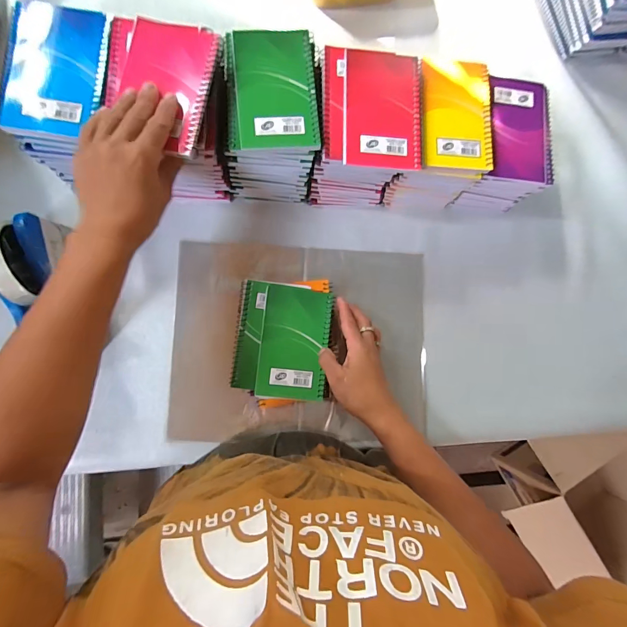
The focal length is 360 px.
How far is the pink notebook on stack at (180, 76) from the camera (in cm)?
33.9
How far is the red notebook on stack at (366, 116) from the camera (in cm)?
38.2
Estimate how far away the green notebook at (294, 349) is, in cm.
43.0
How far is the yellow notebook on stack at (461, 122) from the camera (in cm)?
40.4
